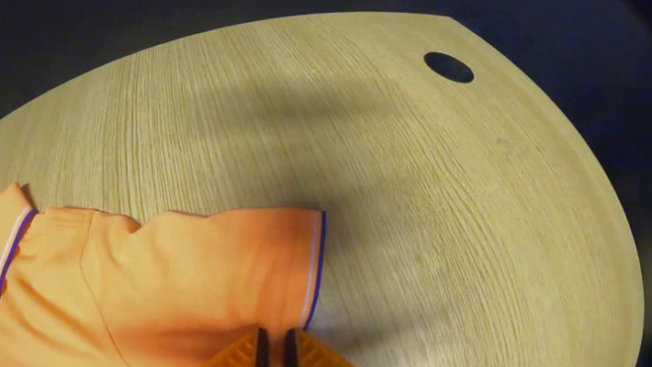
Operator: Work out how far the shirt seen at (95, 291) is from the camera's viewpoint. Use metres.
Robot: 0.122
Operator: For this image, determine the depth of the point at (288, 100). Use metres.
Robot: 0.207
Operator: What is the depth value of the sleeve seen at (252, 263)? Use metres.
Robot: 0.145
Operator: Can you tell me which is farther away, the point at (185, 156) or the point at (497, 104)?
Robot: point at (497, 104)
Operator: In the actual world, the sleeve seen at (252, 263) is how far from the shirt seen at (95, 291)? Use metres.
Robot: 0.100
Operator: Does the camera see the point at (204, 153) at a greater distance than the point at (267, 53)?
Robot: No
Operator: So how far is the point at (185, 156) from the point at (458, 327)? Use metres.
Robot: 0.206
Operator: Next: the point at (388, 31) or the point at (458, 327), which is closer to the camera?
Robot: point at (458, 327)
